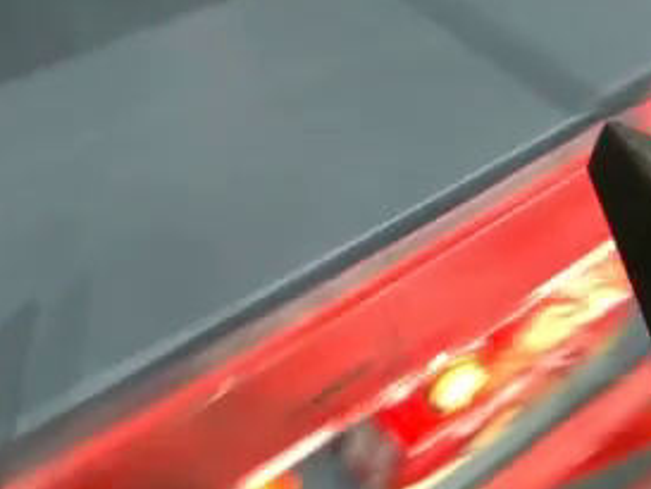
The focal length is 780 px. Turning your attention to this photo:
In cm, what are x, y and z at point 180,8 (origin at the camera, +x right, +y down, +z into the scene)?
(-5.7, -9.3, 29.6)

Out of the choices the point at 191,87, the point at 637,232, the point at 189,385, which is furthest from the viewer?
the point at 191,87

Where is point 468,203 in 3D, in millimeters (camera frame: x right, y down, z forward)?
(44, -13, 254)

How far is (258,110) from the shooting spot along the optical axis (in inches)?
10.54

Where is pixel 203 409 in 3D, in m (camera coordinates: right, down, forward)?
(-0.032, 0.042, 0.202)

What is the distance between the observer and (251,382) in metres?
0.21

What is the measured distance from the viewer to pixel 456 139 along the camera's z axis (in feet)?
0.89

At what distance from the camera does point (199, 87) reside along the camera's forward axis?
0.888ft

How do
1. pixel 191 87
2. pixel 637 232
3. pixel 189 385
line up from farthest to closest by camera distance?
pixel 191 87, pixel 189 385, pixel 637 232

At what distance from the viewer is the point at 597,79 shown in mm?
298

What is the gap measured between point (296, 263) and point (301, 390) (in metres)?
0.04

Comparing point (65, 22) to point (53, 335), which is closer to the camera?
point (53, 335)

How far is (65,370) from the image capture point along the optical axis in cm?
20.1

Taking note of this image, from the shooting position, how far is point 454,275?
23.9cm

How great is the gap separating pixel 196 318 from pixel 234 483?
45 millimetres

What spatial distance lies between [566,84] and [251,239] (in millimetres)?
138

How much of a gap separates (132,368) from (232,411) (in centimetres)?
2.9

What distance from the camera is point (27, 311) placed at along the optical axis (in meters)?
0.21

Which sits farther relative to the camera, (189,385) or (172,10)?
(172,10)

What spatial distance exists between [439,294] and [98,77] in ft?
0.46

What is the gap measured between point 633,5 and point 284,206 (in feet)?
0.60

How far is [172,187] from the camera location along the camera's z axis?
0.24m

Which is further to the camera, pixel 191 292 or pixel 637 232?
pixel 191 292
